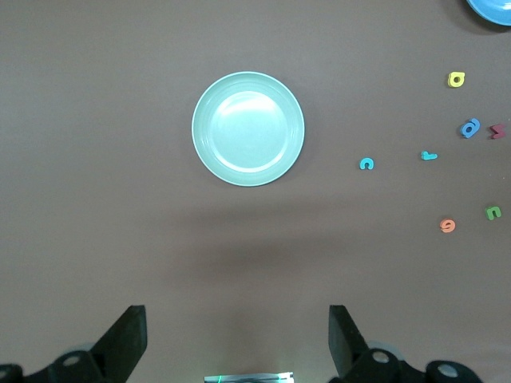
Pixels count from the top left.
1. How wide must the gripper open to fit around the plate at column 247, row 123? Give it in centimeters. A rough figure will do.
20 centimetres
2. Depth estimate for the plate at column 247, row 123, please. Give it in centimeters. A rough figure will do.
56 centimetres
